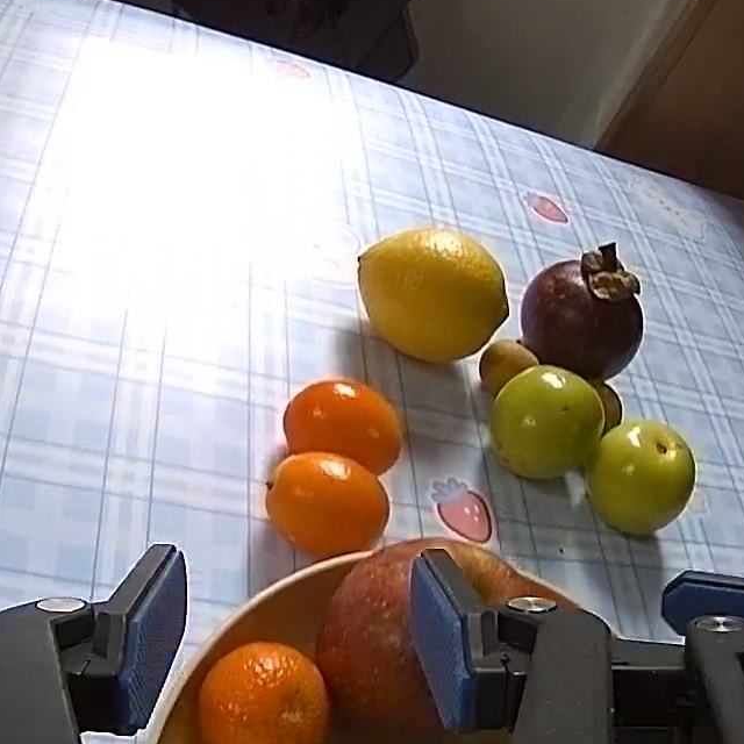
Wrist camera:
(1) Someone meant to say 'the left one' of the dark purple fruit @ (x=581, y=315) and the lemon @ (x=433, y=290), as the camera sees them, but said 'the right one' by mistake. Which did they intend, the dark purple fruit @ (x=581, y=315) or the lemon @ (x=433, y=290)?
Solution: The lemon
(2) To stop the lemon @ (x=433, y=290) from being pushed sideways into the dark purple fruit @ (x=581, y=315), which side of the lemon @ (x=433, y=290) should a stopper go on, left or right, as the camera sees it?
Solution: Right
